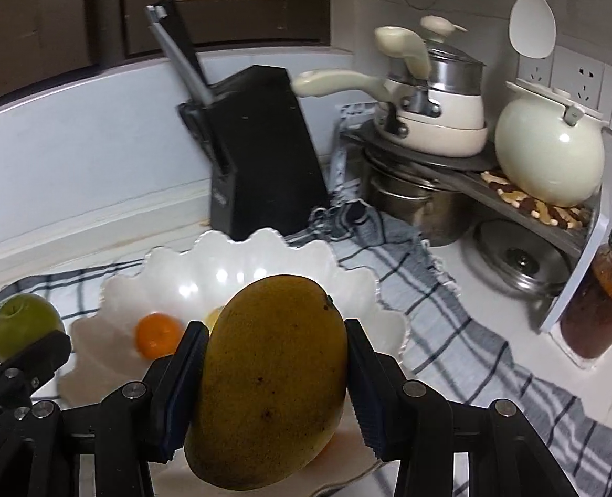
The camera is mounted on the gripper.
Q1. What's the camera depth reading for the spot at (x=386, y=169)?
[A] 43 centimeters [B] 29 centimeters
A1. A

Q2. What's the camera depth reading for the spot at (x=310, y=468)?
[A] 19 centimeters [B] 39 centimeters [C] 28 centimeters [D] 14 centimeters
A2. A

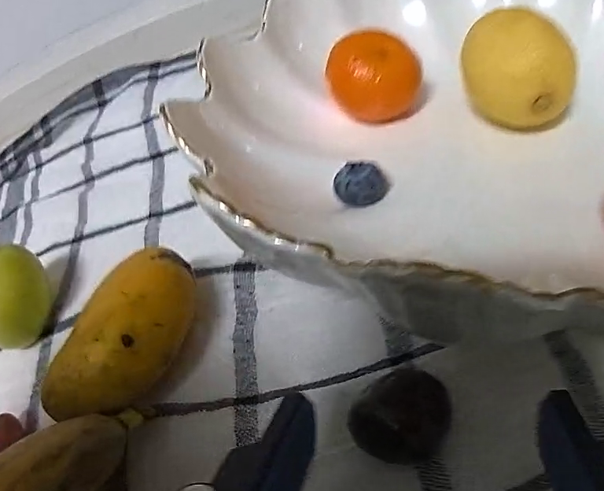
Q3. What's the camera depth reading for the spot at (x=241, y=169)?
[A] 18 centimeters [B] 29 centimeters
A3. A

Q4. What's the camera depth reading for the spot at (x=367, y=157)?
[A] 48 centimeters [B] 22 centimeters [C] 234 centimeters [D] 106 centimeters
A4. B

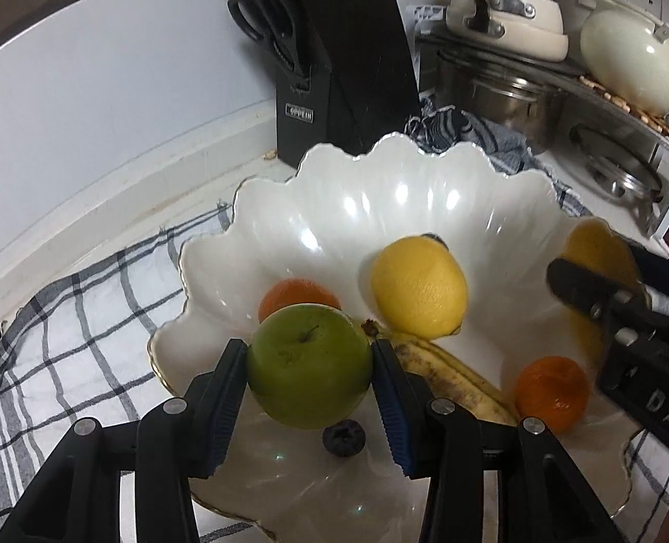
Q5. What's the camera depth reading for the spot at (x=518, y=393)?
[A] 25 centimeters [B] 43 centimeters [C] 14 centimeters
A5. C

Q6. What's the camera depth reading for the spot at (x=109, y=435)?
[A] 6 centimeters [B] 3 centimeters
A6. A

